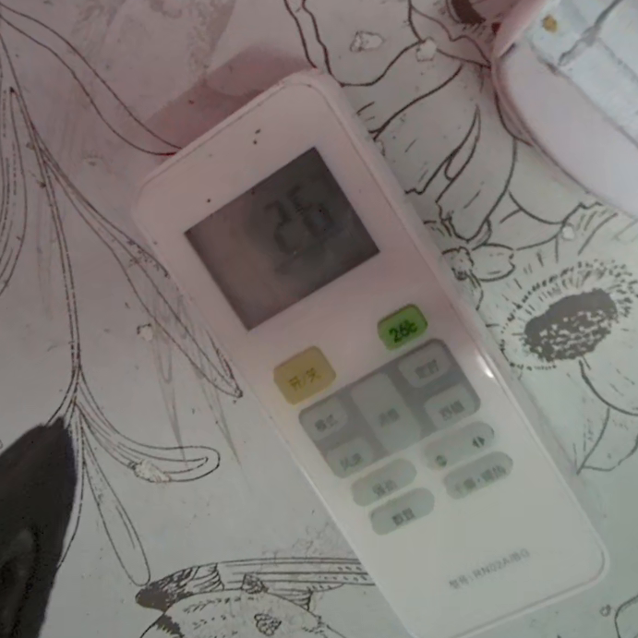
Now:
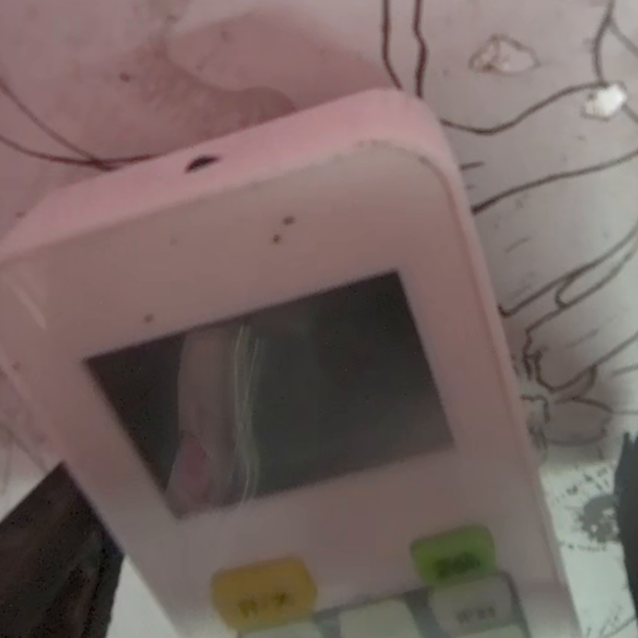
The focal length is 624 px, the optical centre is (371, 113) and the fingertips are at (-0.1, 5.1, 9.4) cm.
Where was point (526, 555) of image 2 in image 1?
[447, 325]
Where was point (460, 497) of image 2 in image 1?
[394, 285]
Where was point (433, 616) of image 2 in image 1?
[404, 377]
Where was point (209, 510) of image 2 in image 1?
[263, 322]
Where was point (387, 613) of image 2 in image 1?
[376, 382]
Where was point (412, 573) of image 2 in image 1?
[382, 346]
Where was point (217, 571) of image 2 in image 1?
[275, 365]
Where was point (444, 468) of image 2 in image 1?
[378, 267]
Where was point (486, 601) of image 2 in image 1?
[430, 358]
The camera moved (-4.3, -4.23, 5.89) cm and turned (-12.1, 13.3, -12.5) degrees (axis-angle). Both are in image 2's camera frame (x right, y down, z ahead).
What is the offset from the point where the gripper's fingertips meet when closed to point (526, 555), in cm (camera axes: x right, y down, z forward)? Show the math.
Match in image 1: (447, 325)
Lens distortion: small
Without the rotation = (447, 325) rotated by (12.1, -13.3, 12.5) degrees = (270, 182)
Shift in y = 182 − 555 = -373 px
Pixels from centre = 182 − 113 = 69 px
Depth = (focal length × move down − pixels from centre × move ahead) / shift = (624 × (-4.23) − 69 × 5.89) / (-373) = (-2639.52 − 406.41) / (-373) = -3045.93 / (-373) = 8.2 cm
Right of the camera ≈ 2.1 cm
Down from the camera ≈ 5.4 cm
From the fingertips = (right, down, depth) − fingertips = (2.1, 5.4, 8.2) − (-0.1, 5.1, 9.4) = (2.2, 0.3, -1.2) cm
Is that point where the fingertips would close? maybe
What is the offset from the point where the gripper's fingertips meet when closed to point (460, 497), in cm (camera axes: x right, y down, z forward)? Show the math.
Match in image 1: (394, 285)
Lens distortion: small
Without the rotation = (394, 285) rotated by (12.1, -13.3, 12.5) degrees = (226, 137)
Shift in y = 137 − 497 = -360 px
Pixels from centre = 137 − 113 = 24 px
Depth = (focal length × move down − pixels from centre × move ahead) / shift = (624 × (-4.23) − 24 × 5.89) / (-360) = (-2639.52 − 141.36) / (-360) = -2780.88 / (-360) = 7.7 cm
Right of the camera ≈ 1.1 cm
Down from the camera ≈ 4.4 cm
From the fingertips = (right, down, depth) − fingertips = (1.1, 4.4, 7.7) − (-0.1, 5.1, 9.4) = (1.2, -0.7, -1.7) cm
Is that point where the fingertips would close? maybe
